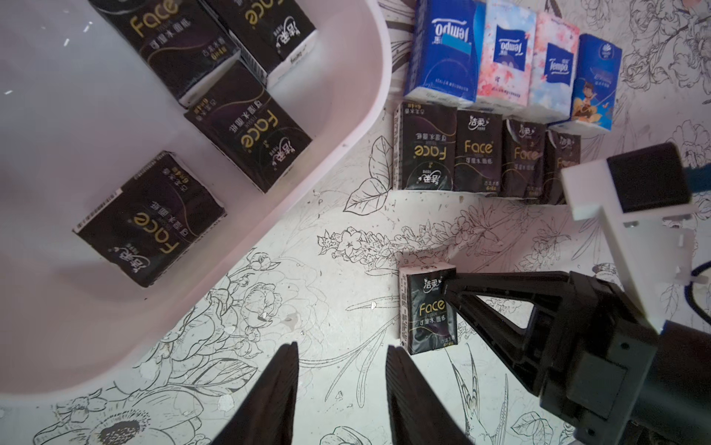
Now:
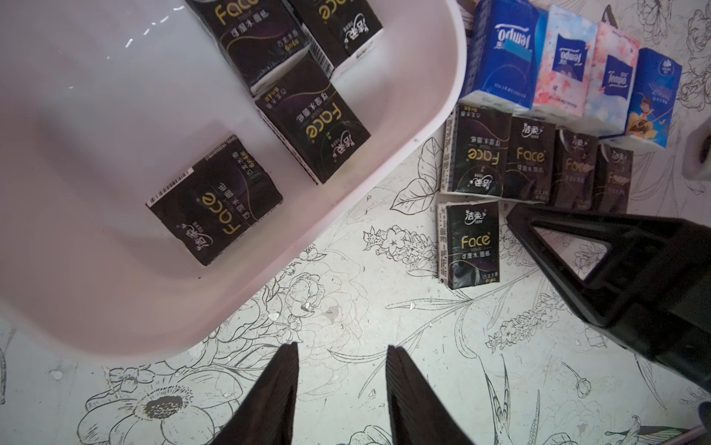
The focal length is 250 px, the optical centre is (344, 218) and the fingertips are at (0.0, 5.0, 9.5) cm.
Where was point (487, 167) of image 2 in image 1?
[435, 162]
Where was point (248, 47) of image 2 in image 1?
[170, 59]
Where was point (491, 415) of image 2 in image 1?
[461, 403]
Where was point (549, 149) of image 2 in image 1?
[497, 140]
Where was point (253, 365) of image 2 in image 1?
[212, 380]
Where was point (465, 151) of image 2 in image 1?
[412, 148]
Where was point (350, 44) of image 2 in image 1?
[283, 48]
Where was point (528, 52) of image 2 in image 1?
[467, 45]
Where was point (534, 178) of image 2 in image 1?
[483, 169]
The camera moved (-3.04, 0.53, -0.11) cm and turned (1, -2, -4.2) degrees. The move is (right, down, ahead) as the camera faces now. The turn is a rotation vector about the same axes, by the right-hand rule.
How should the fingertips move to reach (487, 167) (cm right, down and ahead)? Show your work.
Match in image 1: (435, 162)
Lens distortion: small
With the camera's turn undone = (435, 162) rotated by (-1, 2, 4.2) degrees = (448, 173)
Shift in x = 448 - 487 = -39 px
Pixels from centre = 448 - 344 = 104 px
Depth = (focal length * move right - pixels from centre * move ahead) / shift = (250 * (-3.04) - 104 * (-0.11)) / (-39) = (-760 - (-11.44)) / (-39) = -748.56 / (-39) = 19.2 cm
Right of the camera: about 11.1 cm
Down from the camera: about -3.7 cm
Offset = (right, down, depth) - fingertips = (11.1, -3.7, 19.2) - (0.0, 5.0, 9.5) = (11.1, -8.7, 9.7) cm
Between the fingers? no
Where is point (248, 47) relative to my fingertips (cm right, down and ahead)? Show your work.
Match in image 1: (170, 59)
Lens distortion: small
With the camera's turn undone = (170, 59) rotated by (-1, 2, 4.2) degrees = (196, 57)
Shift in x = 196 - 248 = -52 px
Pixels from centre = 196 - 344 = -148 px
Depth = (focal length * move right - pixels from centre * move ahead) / shift = (250 * (-3.04) - (-148) * (-0.11)) / (-52) = (-760 - 16.28) / (-52) = -776.28 / (-52) = 14.9 cm
Right of the camera: about -5.7 cm
Down from the camera: about -9.5 cm
Offset = (right, down, depth) - fingertips = (-5.7, -9.5, 14.9) - (0.0, 5.0, 9.5) = (-5.7, -14.5, 5.4) cm
Between the fingers? no
